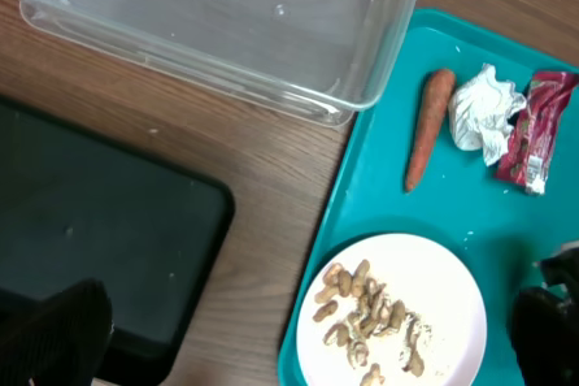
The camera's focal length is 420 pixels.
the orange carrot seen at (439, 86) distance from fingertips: 0.352 meters
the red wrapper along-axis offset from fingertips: 0.305 meters
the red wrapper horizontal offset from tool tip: right by 0.215 meters
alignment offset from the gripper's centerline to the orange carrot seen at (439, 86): right by 0.123 meters, down by 0.050 meters
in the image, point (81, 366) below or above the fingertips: below
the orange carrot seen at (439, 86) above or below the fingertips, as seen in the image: above
